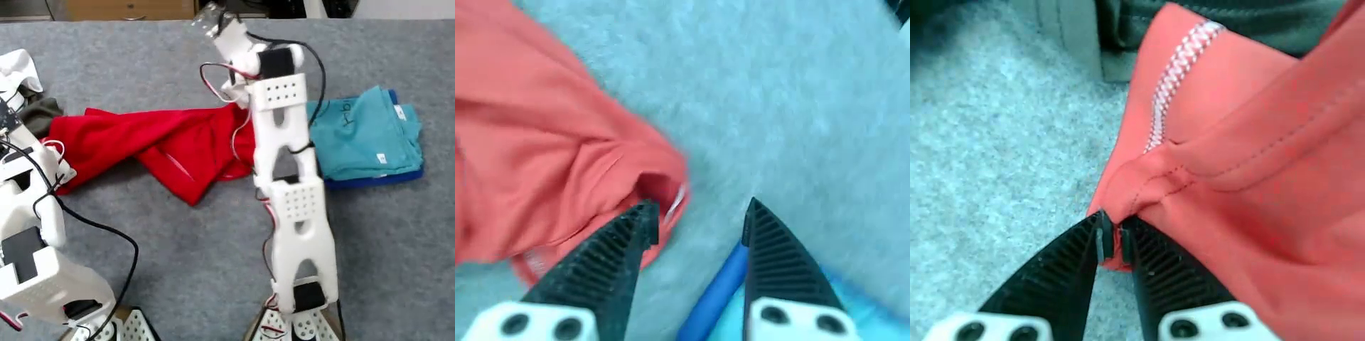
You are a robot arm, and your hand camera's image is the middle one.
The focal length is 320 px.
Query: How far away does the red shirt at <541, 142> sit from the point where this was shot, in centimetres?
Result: Approx. 20.9 cm.
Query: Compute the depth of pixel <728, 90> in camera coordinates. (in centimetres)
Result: Approx. 24.3 cm.
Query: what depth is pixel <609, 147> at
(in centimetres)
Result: Approx. 21.9 cm.
